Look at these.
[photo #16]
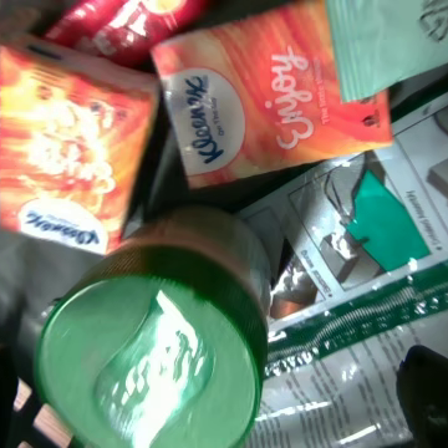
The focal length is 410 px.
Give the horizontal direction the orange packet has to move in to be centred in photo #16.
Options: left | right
right
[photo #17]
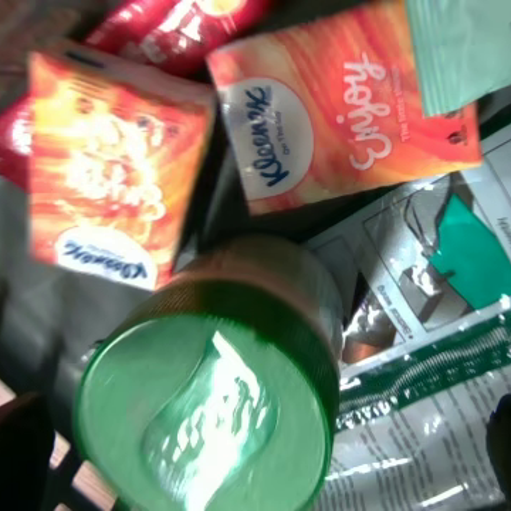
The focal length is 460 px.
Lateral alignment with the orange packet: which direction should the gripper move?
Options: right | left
left
